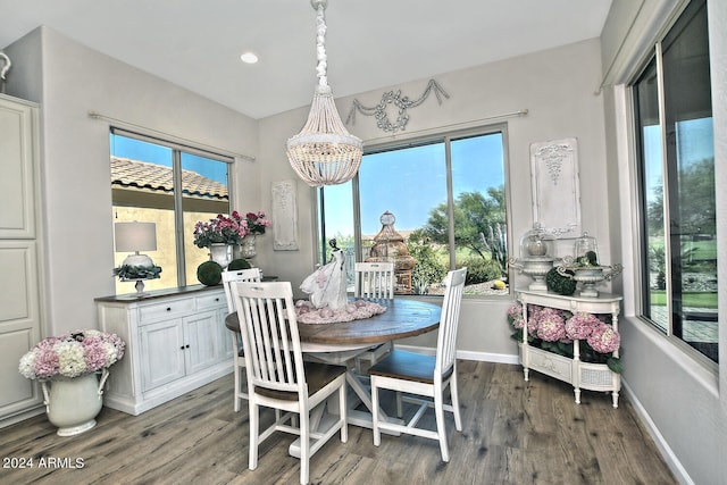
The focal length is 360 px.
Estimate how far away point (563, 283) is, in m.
2.917
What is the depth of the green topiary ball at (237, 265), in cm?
394.3
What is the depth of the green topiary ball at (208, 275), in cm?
362.6
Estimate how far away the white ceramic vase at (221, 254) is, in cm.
389.1
